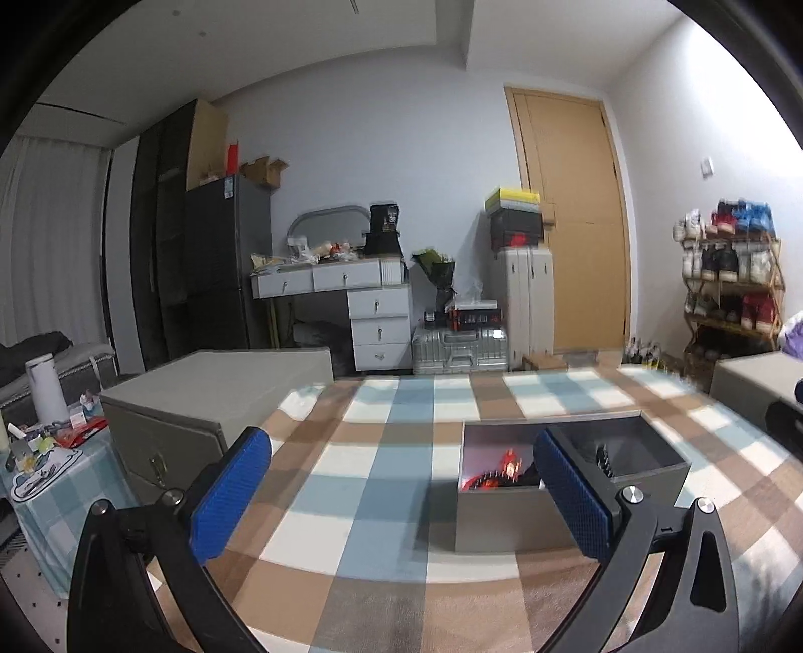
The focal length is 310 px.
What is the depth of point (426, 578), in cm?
16.3
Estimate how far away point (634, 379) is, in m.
0.450
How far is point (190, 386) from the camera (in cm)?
44.0
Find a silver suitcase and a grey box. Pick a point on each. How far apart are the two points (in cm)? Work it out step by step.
Silver suitcase: pixel (439, 350), depth ≈ 146.2 cm
Grey box: pixel (500, 520), depth ≈ 16.9 cm
Difference across the image ≈ 14.0 cm
Depth difference = 146.2 − 16.9 = 129.3 cm
Total distance = √(difference across the image² + depth difference²) = √(14.0² + 129.3²) = 130.1 cm
